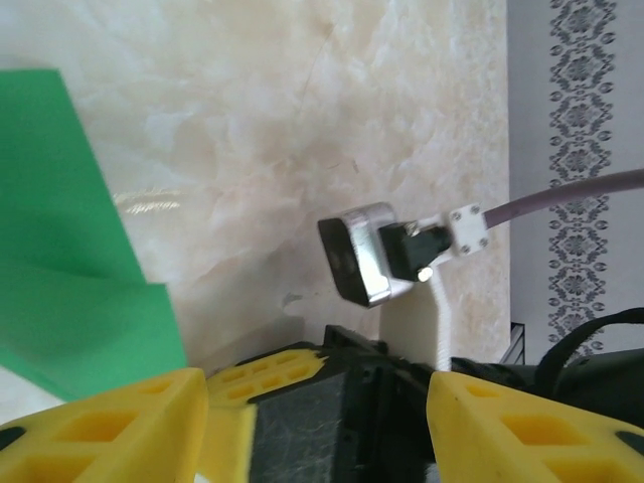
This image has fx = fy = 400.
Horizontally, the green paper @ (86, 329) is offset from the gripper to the left.
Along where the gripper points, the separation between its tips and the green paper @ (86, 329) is 4 centimetres.
